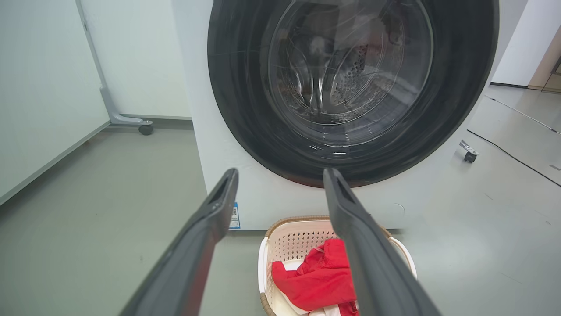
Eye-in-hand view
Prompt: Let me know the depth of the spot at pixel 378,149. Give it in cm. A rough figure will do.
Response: 47 cm

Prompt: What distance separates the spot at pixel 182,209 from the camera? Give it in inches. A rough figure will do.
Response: 29 in

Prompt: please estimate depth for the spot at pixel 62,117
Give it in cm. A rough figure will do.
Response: 81 cm

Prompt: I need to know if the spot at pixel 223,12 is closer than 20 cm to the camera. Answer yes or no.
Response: no

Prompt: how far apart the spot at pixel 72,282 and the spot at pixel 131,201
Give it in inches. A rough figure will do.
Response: 11 in

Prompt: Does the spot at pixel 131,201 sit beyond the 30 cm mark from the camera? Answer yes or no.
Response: yes

